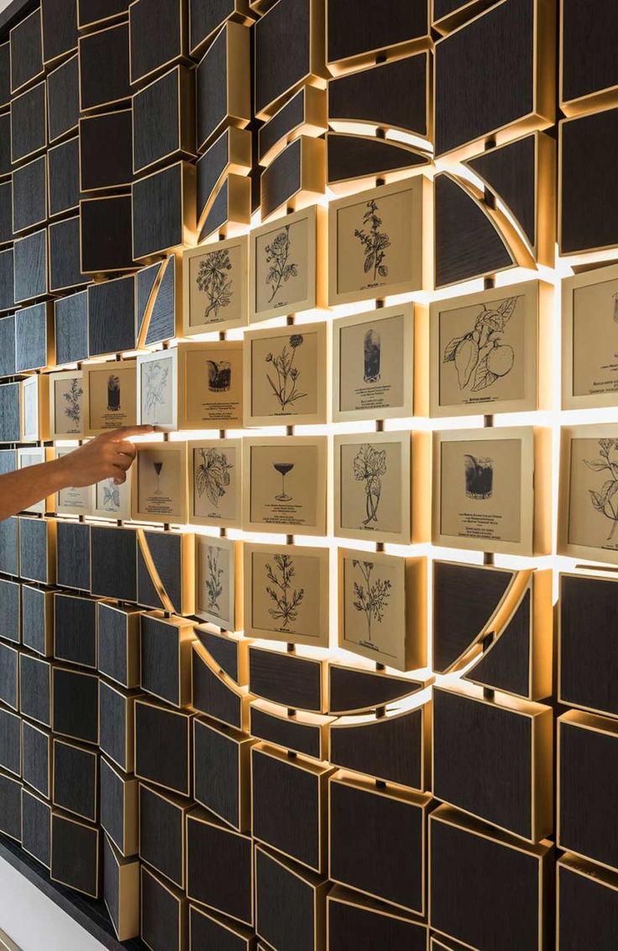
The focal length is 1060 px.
Can you estimate how wide the framed picture at pixel (490, 351) actually is? Round it.
Approx. 0.2m
How far is the beige card at pixel (287, 593) from me, looking through this camera? Round it.
Approx. 1.7m
In this image, is the beige card at pixel (287, 593) narrower than 0.08m?
No
Does the square frame with drawing at pixel (494, 490) have a width larger than 0.4m?
No
I want to know how far the square frame with drawing at pixel (494, 490) is from the camera. Round it.
Approx. 1.4m
